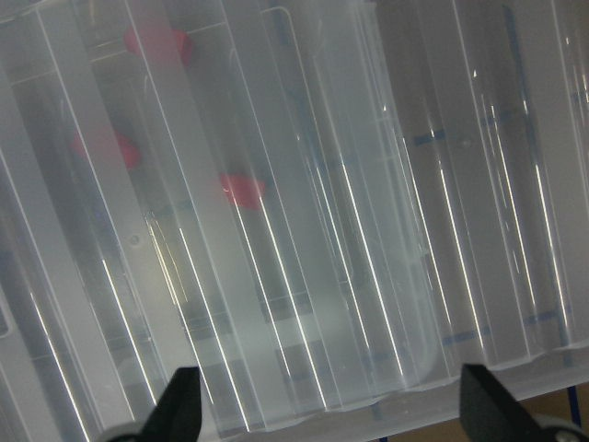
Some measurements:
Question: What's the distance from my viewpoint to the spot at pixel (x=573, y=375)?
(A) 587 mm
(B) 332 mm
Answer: B

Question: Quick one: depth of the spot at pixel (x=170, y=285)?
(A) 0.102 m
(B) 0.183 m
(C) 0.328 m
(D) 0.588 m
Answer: C

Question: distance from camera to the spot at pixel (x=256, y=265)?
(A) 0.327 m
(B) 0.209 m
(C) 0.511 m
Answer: A

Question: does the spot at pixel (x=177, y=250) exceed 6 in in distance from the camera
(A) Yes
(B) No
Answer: A

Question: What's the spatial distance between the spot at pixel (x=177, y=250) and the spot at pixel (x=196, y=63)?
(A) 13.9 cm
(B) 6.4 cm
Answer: A

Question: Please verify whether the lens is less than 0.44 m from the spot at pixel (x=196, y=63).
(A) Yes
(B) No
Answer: A

